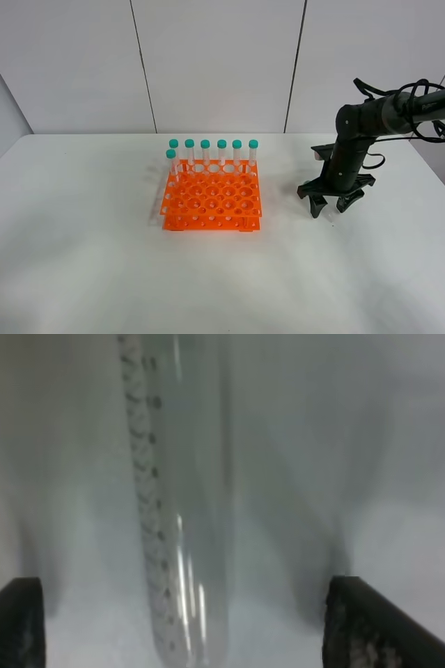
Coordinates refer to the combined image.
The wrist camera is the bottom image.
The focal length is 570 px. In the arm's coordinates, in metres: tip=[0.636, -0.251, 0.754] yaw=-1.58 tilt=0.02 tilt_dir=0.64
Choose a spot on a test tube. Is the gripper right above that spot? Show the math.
Test tube: at (168, 480)
Going straight down, the gripper lands at: (176, 591)
Offset right in the image ~ -0.002 m
Offset up in the image ~ 0.026 m
Image right, in the arm's axes = (cos(yaw), sin(yaw)) = (cos(-1.58), sin(-1.58)) = (-0.009, -1.000)
Image up, in the arm's axes = (-sin(yaw), cos(yaw)) = (1.000, -0.009)
Move = offset right * image right + offset up * image up = -0.002 * (-0.009, -1.000) + 0.026 * (1.000, -0.009) = (0.026, 0.002) m
Target = tip + move = (0.636, -0.251) + (0.026, 0.002) = (0.662, -0.249) m
Distance to move = sqrt(0.026**2 + 0.002**2) = 0.026 m
Lined up (within 0.02 m)? 0.026 >= 0.02, so no
